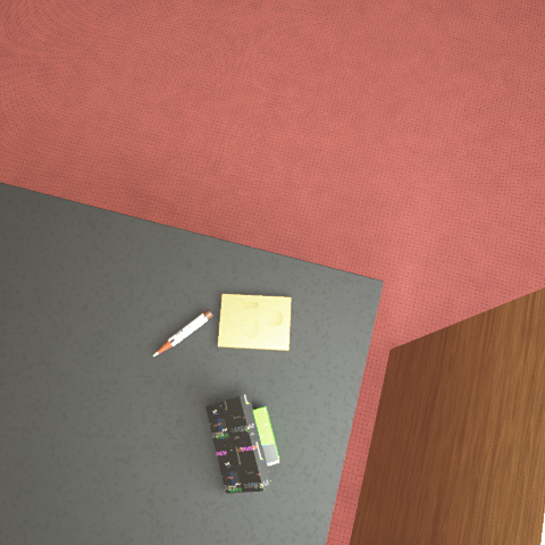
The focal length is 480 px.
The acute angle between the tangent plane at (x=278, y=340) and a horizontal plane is 0 degrees.
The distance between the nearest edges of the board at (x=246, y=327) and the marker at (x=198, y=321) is 1.2 cm.
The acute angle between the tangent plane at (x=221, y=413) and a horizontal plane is 49 degrees.
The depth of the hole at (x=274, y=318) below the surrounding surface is 0.9 cm.
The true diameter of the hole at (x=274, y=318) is 2.8 cm.
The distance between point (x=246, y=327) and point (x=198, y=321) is 8.2 cm.
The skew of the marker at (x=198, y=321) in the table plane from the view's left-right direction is 38 degrees.
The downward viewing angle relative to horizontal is 76 degrees.
